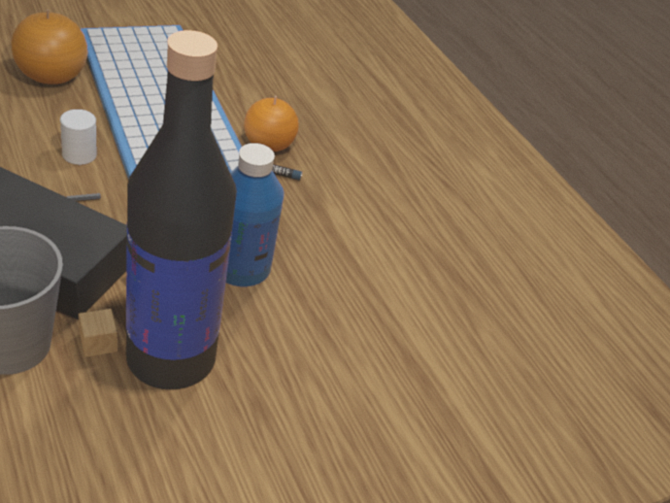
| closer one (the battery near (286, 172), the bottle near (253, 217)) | The bottle |
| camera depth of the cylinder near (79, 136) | 839 mm |
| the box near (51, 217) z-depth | 734 mm |
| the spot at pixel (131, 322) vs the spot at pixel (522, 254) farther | The spot at pixel (522, 254) |
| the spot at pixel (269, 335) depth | 742 mm |
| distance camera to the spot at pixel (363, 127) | 1008 mm |
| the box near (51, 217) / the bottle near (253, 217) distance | 182 mm |
